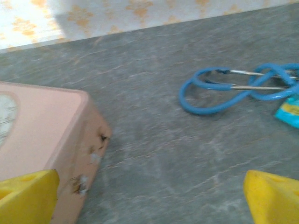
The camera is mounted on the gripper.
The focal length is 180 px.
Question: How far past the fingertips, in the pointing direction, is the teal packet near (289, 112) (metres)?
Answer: 0.142 metres

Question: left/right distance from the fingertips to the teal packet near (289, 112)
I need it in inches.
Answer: 7.1 inches right

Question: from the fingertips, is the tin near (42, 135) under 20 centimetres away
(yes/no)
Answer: yes

